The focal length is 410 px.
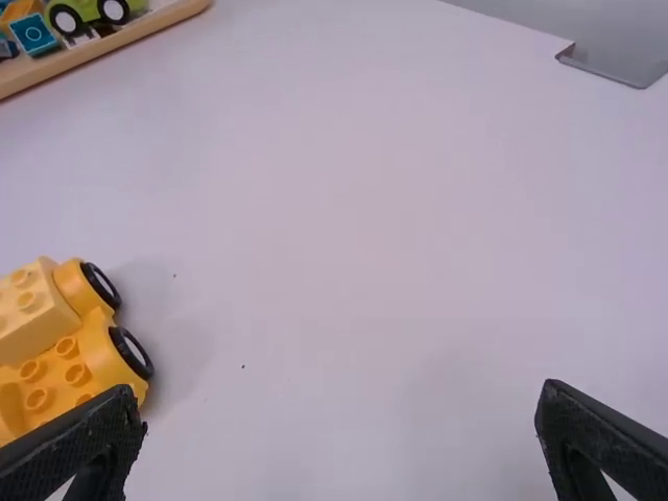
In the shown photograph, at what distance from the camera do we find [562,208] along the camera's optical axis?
20.8 centimetres

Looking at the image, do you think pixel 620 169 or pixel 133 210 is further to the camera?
pixel 133 210

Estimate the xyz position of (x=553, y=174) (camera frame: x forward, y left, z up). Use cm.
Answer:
(22.3, -12.0, 4.4)

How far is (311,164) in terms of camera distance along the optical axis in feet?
0.84

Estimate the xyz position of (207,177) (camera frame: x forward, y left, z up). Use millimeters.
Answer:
(265, 83, 50)

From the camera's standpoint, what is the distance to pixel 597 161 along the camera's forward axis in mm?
224

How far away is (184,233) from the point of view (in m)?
0.24

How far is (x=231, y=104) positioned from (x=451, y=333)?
9.52 inches

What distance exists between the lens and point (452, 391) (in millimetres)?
161

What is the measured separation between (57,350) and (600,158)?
0.939 ft

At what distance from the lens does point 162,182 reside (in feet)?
0.88

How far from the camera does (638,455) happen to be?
64 mm

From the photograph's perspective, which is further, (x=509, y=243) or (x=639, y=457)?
(x=509, y=243)

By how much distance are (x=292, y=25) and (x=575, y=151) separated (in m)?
0.28

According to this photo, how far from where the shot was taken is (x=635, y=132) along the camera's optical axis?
9.21 inches

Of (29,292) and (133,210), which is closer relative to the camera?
(29,292)

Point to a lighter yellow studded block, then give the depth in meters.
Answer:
(30,307), 0.165 meters

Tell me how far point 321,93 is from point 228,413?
234mm
